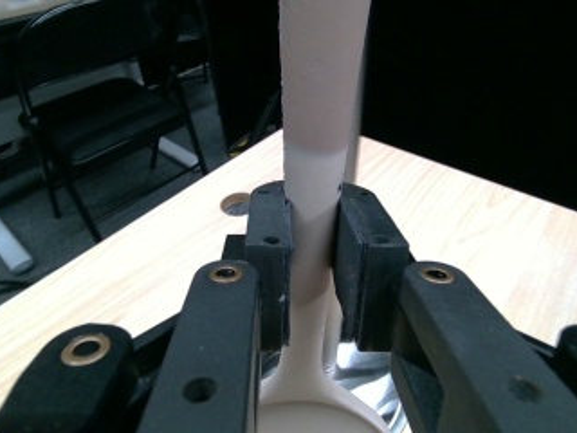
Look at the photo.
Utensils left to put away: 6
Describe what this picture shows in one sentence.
A black gripper holds the pale, upright handle of a utensil over a light wooden table, with a black folding chair in the background.

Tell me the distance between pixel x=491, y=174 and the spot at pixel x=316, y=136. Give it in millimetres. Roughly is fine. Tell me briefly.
roughly 1004 mm

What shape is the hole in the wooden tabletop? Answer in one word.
Round

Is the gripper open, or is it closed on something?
The gripper is closed on a pale handle.

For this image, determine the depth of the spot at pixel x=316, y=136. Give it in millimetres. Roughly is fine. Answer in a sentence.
Its depth is about 86 mm.

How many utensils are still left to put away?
6 utensils

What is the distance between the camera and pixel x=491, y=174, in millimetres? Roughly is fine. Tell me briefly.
Roughly 959 mm.

